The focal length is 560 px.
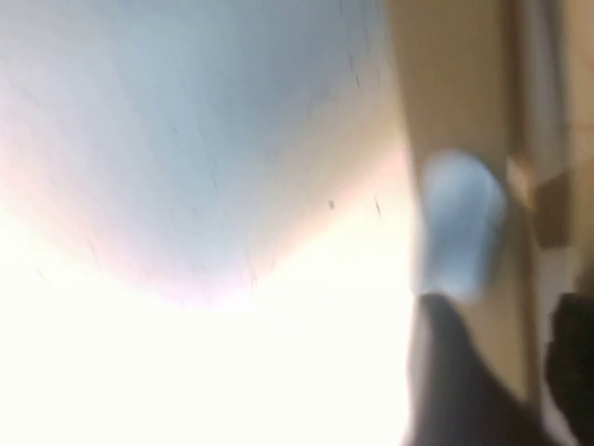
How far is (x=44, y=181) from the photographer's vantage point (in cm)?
18.8

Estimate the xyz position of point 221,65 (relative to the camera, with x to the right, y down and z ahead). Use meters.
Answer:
(-0.029, -0.069, 0.238)

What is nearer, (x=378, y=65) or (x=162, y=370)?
(x=162, y=370)

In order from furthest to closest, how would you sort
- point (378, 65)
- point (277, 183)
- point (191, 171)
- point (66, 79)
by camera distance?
point (378, 65), point (277, 183), point (191, 171), point (66, 79)

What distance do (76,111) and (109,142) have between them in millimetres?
16

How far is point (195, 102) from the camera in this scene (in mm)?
230

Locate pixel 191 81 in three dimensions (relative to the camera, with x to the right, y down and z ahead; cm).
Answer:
(-4.0, -6.0, 22.8)

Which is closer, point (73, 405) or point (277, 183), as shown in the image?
point (73, 405)

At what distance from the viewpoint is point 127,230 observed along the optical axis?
0.214 meters

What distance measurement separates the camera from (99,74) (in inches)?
7.79

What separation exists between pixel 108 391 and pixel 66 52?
0.407ft

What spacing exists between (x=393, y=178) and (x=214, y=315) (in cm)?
15.6

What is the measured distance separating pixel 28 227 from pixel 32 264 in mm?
13

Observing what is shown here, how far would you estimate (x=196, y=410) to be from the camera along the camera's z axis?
0.821 feet

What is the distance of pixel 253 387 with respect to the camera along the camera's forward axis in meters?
0.277

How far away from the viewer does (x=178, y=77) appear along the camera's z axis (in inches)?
8.78

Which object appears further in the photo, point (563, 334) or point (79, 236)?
point (79, 236)

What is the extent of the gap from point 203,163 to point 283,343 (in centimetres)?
10.7

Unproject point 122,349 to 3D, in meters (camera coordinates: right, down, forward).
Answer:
(-0.065, 0.047, 0.218)

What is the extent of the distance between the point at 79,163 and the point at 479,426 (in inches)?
6.57

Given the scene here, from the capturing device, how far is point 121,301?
0.707 feet

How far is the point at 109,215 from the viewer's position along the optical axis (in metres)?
0.207

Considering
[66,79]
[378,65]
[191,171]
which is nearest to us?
[66,79]
